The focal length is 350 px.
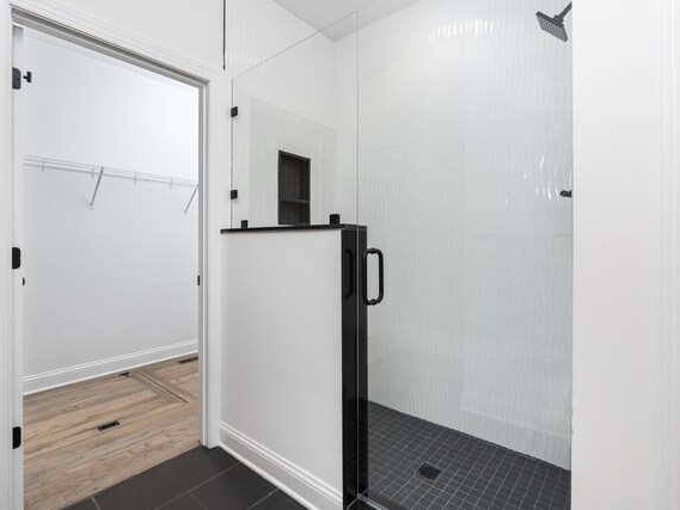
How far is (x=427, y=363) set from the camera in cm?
148

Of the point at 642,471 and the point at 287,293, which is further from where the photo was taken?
the point at 287,293

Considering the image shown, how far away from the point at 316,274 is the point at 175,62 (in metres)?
1.34

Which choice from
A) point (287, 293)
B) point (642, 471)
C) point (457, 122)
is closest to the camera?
point (642, 471)

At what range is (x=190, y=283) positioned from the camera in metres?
3.59

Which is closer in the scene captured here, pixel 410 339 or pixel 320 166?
pixel 410 339

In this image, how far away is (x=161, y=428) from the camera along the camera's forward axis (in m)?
2.17

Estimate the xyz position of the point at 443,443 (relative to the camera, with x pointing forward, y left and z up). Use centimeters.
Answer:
(141, -42, -77)

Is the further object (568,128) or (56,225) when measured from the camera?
(56,225)

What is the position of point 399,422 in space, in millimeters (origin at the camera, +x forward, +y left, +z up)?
(1490, -258, -719)

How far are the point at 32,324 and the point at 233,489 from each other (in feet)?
7.02

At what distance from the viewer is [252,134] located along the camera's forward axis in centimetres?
202

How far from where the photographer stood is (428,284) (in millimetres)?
1445

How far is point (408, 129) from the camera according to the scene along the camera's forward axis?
4.78 feet

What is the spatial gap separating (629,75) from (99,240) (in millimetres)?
3508

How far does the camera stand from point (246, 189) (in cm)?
203

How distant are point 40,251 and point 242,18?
2.27 meters

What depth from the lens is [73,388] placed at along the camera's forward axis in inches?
108

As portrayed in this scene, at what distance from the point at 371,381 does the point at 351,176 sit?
3.06 ft

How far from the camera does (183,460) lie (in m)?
1.85

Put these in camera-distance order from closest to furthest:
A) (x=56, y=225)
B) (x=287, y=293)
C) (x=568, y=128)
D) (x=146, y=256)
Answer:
(x=568, y=128)
(x=287, y=293)
(x=56, y=225)
(x=146, y=256)

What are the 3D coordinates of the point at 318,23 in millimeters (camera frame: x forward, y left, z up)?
(2513, 154, 1677)

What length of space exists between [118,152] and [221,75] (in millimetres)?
1680
